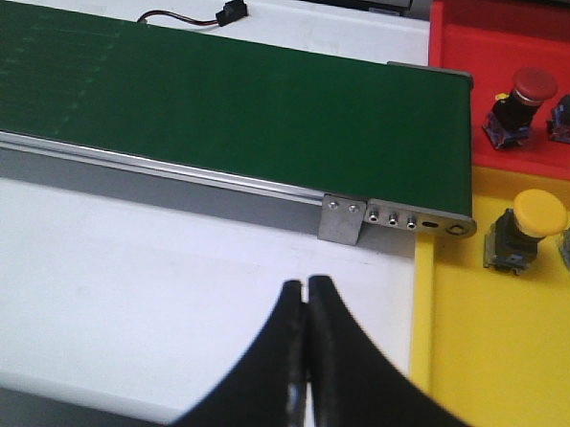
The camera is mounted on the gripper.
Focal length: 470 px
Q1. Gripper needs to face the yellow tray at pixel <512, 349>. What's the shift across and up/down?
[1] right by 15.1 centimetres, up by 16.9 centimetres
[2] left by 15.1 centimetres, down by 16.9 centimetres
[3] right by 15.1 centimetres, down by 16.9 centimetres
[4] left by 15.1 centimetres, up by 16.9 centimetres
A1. 3

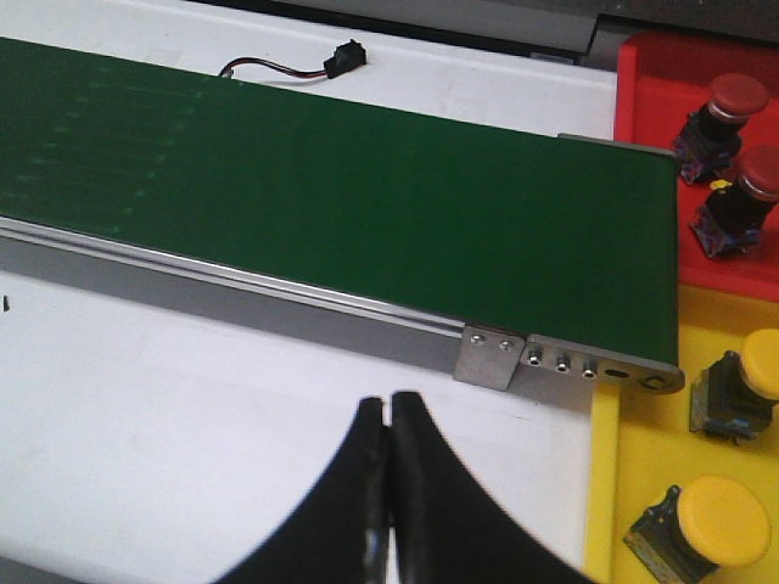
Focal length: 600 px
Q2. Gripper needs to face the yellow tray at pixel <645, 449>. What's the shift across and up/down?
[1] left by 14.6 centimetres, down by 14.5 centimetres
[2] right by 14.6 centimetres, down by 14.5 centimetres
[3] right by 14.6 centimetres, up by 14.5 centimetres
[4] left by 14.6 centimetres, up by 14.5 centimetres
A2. 2

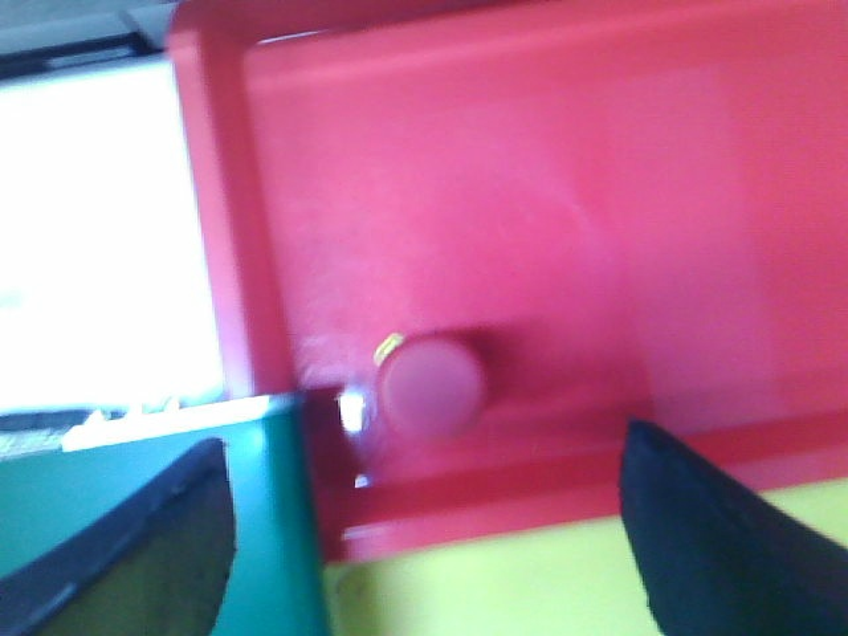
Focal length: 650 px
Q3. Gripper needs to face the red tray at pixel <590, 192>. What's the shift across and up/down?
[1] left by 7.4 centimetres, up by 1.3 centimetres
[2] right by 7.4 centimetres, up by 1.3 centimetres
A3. 2

